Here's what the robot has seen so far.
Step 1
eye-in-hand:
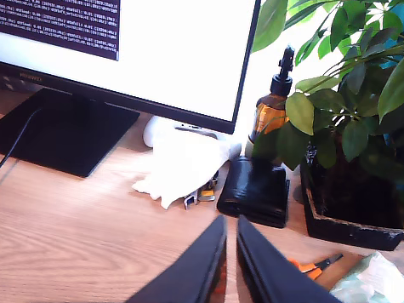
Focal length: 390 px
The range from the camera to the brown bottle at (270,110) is 544 mm.
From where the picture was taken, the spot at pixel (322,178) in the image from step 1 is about 527 mm away.
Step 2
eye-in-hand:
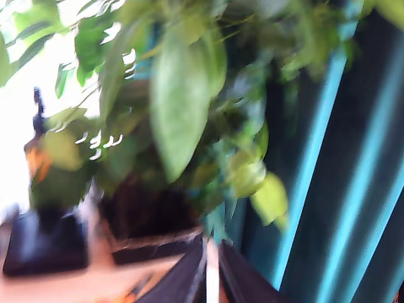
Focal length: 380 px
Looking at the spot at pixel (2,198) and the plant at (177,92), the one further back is the spot at pixel (2,198).
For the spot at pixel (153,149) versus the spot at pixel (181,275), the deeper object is the spot at pixel (153,149).
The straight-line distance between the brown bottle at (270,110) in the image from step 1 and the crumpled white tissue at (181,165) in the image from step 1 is 149 mm.
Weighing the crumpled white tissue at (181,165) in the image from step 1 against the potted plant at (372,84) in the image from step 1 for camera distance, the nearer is the potted plant.
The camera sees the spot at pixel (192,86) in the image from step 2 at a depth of 223 mm.
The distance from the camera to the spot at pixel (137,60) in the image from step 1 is 468 mm.
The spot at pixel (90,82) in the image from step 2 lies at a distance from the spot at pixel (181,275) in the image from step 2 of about 482 mm.
